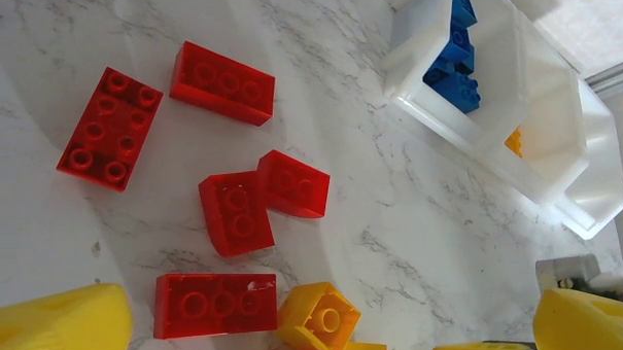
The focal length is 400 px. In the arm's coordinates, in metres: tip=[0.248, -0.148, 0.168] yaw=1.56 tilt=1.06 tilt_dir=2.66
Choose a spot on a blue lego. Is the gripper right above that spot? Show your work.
Blue lego: at (463, 13)
Spot straight below the gripper: (157, 320)
Error right in the image ≈ 0.226 m
Error up in the image ≈ 0.290 m
Image right, in the arm's axes = (cos(yaw), sin(yaw)) = (cos(1.56), sin(1.56)) = (0.011, 1.000)
Image up, in the arm's axes = (-sin(yaw), cos(yaw)) = (-1.000, 0.011)
Move = error right * image right + error up * image up = 0.226 * (0.011, 1.000) + 0.290 * (-1.000, 0.011) = (-0.288, 0.229) m
Target = tip + move = (0.248, -0.148) + (-0.288, 0.229) = (-0.040, 0.081) m
Length of the move = sqrt((-0.288)^2 + 0.229^2) = 0.368 m
Lined up (within 0.02 m)? 0.368 >= 0.02, so no
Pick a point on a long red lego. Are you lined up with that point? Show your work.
Long red lego: at (104, 147)
Spot straight below the gripper: (157, 320)
Error right in the image ≈ -0.039 m
Error up in the image ≈ 0.083 m
Image right, in the arm's axes = (cos(yaw), sin(yaw)) = (cos(1.56), sin(1.56)) = (0.011, 1.000)
Image up, in the arm's axes = (-sin(yaw), cos(yaw)) = (-1.000, 0.011)
Move = error right * image right + error up * image up = -0.039 * (0.011, 1.000) + 0.083 * (-1.000, 0.011) = (-0.083, -0.038) m
Target = tip + move = (0.248, -0.148) + (-0.083, -0.038) = (0.165, -0.186) m
Length of the move = sqrt((-0.083)^2 + (-0.038)^2) = 0.091 m
Lined up (within 0.02 m)? 0.091 >= 0.02, so no
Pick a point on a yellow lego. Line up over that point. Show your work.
Yellow lego: at (319, 321)
Spot straight below the gripper: (157, 320)
Error right in the image ≈ 0.084 m
Error up in the image ≈ 0.003 m
Image right, in the arm's axes = (cos(yaw), sin(yaw)) = (cos(1.56), sin(1.56)) = (0.011, 1.000)
Image up, in the arm's axes = (-sin(yaw), cos(yaw)) = (-1.000, 0.011)
Move = error right * image right + error up * image up = 0.084 * (0.011, 1.000) + 0.003 * (-1.000, 0.011) = (-0.002, 0.084) m
Target = tip + move = (0.248, -0.148) + (-0.002, 0.084) = (0.246, -0.064) m
Length of the move = sqrt((-0.002)^2 + 0.084^2) = 0.084 m
Already lined up (within 0.02 m)? 0.084 >= 0.02, so no
